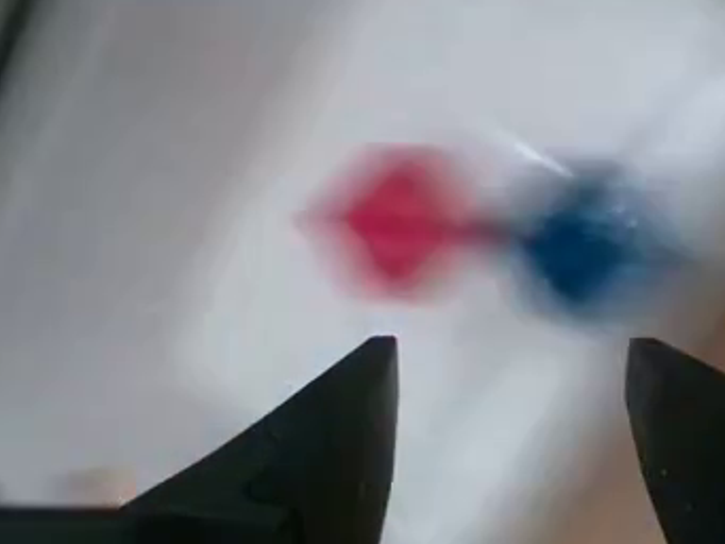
Operator: If the camera were pointing due north, would the small blue block at x=587, y=241 be east or west of the small red block at x=390, y=224?
A: west B: east
Robot: B
Operator: Should someone behind the camera, looking the same way, grab the small blue block at x=587, y=241 with their left or right hand if they want to reach across their body?
A: left B: right
Robot: A
